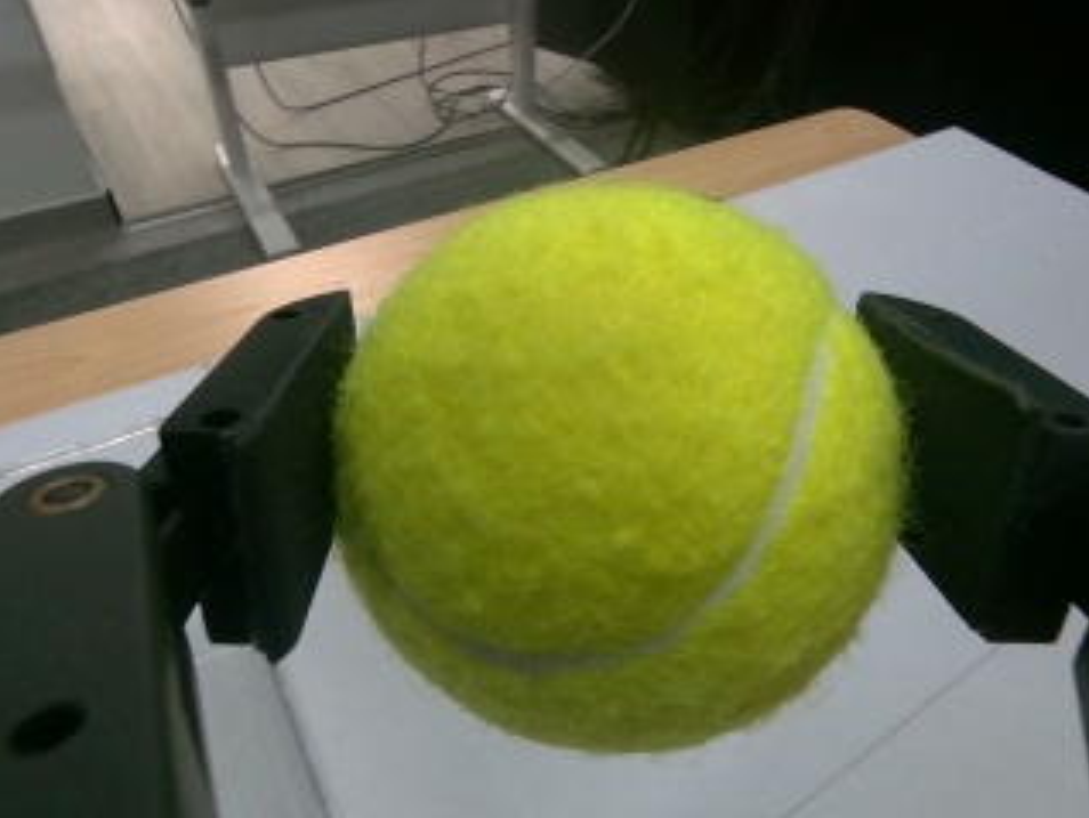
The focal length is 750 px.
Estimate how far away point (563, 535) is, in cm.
7.4
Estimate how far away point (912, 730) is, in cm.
25.8
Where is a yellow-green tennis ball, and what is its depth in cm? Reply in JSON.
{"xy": [621, 419], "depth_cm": 7.4}
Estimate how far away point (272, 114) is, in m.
2.040
